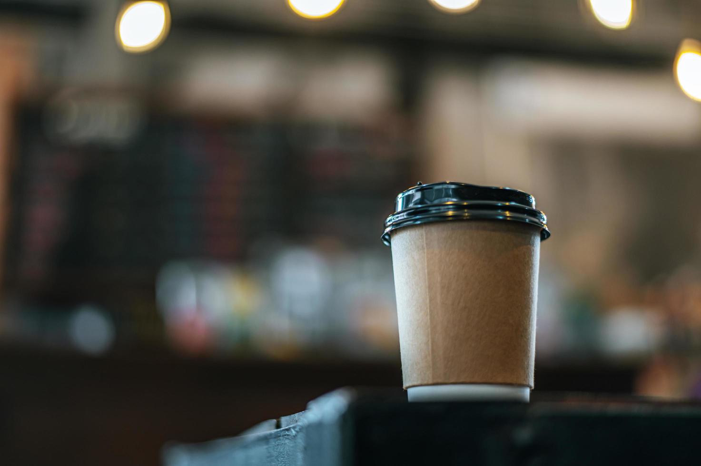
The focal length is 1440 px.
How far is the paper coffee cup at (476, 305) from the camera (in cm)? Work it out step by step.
Edge pixels: (465, 183), (465, 399)
Physical span ≈ 10.7 cm
Span in pixels = 399 − 183 = 216 px
Distance from the camera = focal length × physical span / span in pixels = 1440 × 10.7 / 216 = 71.3 cm
